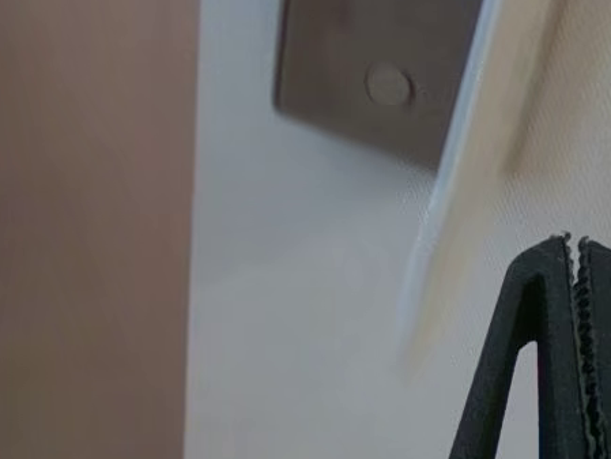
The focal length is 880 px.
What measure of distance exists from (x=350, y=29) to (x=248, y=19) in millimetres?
48

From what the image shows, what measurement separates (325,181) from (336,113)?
0.039 m

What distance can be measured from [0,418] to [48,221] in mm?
201

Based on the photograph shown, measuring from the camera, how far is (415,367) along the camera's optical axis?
314 mm

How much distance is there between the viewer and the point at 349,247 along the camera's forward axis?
0.991ft

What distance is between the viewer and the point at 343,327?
1.054 feet

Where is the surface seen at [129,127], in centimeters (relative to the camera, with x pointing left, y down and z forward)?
(8.2, -4.8, 46.0)

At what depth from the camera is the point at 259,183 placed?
0.309 meters

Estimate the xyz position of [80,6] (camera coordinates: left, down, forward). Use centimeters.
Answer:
(9.8, -10.0, 44.0)

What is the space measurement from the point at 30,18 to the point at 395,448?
0.892ft

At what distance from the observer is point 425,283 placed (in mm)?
294

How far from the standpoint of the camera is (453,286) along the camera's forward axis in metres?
0.289

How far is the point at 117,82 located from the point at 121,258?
0.341 ft

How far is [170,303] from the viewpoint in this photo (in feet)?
1.657

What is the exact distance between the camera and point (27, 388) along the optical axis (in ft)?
2.026

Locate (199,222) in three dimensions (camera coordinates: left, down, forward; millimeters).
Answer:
(37, -2, 334)

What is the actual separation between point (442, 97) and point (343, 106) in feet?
0.102

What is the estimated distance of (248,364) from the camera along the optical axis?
355mm
